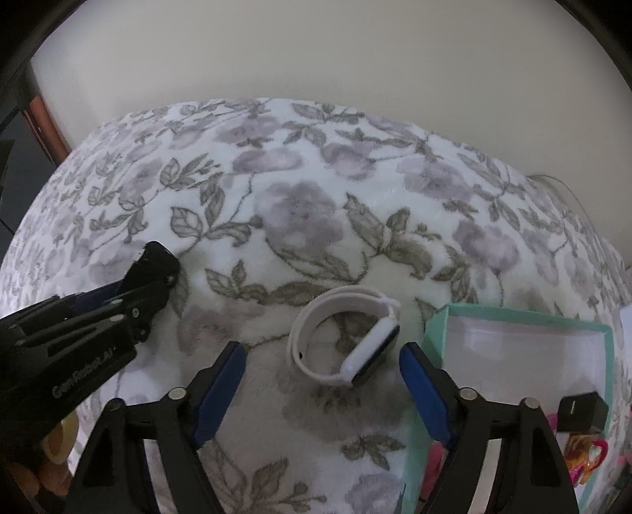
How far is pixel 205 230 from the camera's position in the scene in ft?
0.558

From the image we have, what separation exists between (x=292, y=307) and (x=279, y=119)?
225 mm

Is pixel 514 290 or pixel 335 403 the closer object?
pixel 335 403

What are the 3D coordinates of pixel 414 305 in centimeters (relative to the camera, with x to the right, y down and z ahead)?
(6.0, 1.7, 14.5)

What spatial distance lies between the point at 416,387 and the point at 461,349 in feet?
0.210

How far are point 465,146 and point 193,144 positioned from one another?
0.327 m

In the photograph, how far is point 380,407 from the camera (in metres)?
0.120

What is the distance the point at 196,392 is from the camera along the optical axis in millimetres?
70

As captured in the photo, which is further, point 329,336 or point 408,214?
point 408,214

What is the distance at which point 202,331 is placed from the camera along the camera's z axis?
13.8 centimetres

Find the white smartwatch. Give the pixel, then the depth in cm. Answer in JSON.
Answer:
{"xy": [348, 336], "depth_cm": 13.8}

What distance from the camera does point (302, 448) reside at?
11.1 centimetres

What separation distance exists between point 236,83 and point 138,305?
36.2 centimetres

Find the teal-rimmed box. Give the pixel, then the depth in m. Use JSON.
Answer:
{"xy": [525, 318], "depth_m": 0.116}

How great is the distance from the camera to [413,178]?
0.193 meters

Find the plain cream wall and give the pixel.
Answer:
[316,48]

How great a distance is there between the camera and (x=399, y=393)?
12.3 cm

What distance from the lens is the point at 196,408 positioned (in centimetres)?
6.3

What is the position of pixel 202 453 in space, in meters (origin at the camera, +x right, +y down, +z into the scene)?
(-0.071, 0.105, 0.105)

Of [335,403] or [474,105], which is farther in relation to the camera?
[474,105]

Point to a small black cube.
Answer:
(582, 411)
